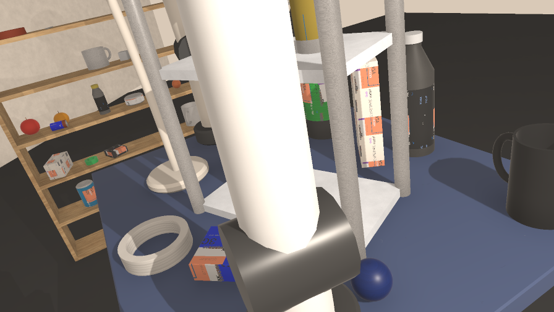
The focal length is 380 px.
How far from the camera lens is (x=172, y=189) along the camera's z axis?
67.4cm

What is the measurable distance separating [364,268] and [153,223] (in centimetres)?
32.5

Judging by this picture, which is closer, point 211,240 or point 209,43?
point 209,43

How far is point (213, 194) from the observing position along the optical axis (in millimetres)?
624

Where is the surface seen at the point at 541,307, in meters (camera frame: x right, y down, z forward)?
(0.787, 0.450, 1.140)

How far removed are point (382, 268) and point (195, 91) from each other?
567mm

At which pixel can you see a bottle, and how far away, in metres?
[420, 96], 0.587 metres

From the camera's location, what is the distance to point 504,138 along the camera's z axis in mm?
478

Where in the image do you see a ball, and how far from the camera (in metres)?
(373, 280), 0.374 metres

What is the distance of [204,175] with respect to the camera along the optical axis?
2.316 ft

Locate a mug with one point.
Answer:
(529,174)

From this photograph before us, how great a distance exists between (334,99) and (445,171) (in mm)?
314

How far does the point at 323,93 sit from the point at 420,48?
19.6cm

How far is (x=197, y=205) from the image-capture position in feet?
1.960

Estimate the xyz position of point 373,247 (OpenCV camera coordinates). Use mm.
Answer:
(117, 111, 466)

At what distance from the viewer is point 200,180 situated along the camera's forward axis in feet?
2.281

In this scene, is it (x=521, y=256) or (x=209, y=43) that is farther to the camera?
(x=521, y=256)

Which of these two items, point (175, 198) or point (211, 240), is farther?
point (175, 198)

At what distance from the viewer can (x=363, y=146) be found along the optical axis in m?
0.617

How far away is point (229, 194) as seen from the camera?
616 mm
